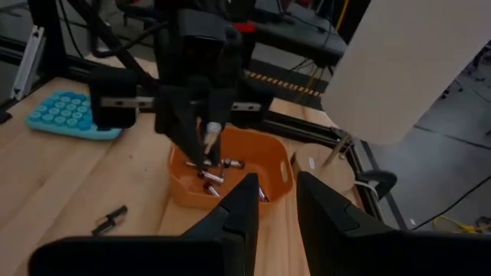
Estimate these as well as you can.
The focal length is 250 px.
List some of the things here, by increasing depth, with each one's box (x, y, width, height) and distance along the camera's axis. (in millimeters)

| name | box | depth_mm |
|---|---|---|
| white lamp shade | [321, 0, 170, 144] | 329 |
| light blue silicone tray | [26, 90, 96, 50] | 453 |
| orange plastic bin | [168, 127, 126, 90] | 503 |
| wooden lamp base | [292, 143, 63, 54] | 545 |

